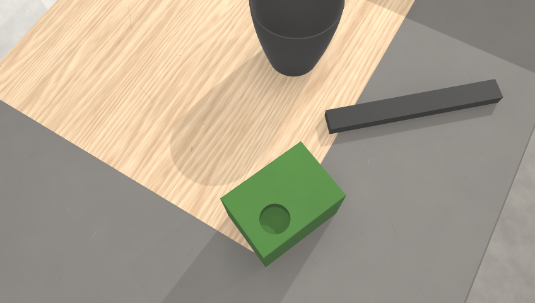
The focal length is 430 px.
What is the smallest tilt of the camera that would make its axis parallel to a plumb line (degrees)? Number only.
21

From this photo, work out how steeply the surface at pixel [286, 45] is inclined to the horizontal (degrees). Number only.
85

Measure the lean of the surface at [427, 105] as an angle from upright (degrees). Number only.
90

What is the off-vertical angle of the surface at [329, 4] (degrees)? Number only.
9

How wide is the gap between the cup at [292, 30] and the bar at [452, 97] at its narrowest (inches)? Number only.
2

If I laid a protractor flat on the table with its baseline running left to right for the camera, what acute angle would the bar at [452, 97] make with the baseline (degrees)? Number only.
11

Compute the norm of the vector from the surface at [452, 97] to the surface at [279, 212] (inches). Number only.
9

